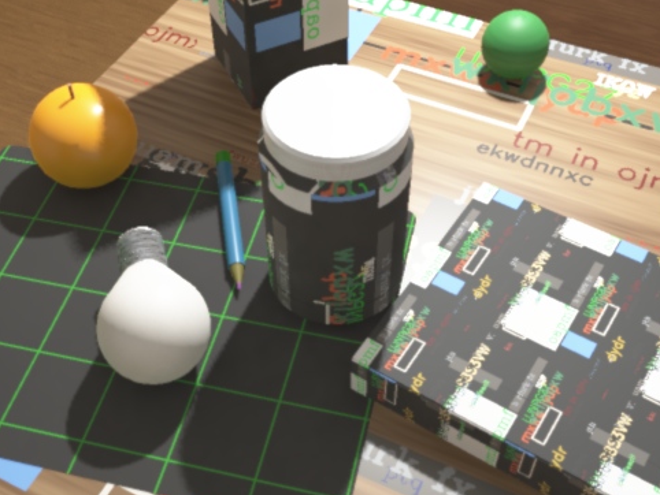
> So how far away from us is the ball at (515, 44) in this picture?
The ball at (515, 44) sits about 59.3 cm away.
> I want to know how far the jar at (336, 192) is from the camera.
Around 40.8 cm.
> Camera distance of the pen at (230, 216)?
Looks like 52.9 cm.
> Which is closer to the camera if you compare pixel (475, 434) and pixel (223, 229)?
Pixel (475, 434) is closer.
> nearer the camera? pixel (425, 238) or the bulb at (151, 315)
Should be the bulb at (151, 315).
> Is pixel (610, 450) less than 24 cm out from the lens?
no
